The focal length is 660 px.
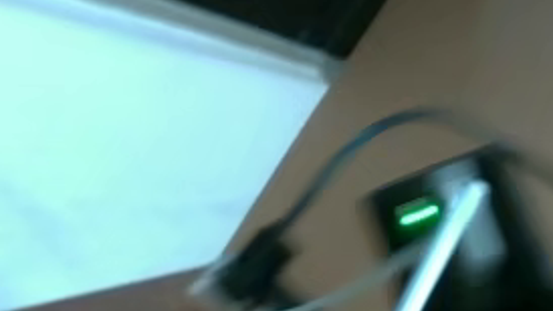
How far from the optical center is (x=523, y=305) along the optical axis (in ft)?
0.873

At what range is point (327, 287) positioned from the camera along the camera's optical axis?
39.46 inches

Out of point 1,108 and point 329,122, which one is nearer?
point 1,108

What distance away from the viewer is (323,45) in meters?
1.015

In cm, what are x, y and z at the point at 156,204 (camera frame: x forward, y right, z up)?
(84.1, -15.0, -6.4)

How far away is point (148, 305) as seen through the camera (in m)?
0.906

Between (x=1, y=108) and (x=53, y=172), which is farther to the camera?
(x=53, y=172)

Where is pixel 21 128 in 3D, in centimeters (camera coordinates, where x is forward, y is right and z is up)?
(59.4, -22.0, 2.2)

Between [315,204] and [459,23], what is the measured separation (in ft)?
1.101

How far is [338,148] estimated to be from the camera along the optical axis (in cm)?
99.3

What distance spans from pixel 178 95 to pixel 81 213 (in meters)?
0.167

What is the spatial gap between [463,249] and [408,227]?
0.082 ft

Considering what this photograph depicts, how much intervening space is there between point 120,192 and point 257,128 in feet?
0.741

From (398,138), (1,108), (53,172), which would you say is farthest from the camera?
(398,138)

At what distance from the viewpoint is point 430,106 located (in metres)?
0.920

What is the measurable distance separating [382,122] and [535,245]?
2.249 ft

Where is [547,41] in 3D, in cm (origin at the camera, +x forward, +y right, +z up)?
(84.1, 35.1, 14.7)

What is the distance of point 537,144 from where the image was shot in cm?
85.2

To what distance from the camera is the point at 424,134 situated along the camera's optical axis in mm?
926

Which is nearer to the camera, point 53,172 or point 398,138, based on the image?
point 53,172

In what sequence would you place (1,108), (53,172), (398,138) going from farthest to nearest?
(398,138) → (53,172) → (1,108)

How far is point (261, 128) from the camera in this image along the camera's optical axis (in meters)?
0.923

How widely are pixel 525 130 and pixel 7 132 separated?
625mm
